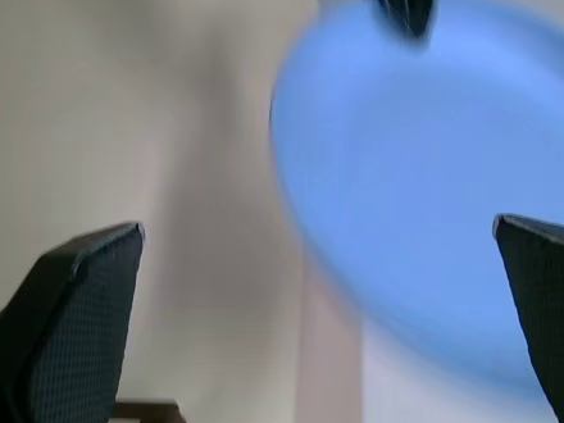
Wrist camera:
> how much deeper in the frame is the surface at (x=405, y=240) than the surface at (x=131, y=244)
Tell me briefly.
Around 10.9 centimeters, I think.
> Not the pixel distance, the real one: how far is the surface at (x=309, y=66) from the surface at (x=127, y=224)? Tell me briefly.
About 15.5 centimeters.
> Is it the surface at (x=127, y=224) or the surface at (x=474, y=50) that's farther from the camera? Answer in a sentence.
The surface at (x=474, y=50) is the farther one.
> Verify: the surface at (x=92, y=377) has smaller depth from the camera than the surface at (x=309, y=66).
yes
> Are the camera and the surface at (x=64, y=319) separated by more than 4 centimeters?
yes
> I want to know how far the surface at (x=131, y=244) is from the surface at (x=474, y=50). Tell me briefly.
About 21.9 centimeters apart.
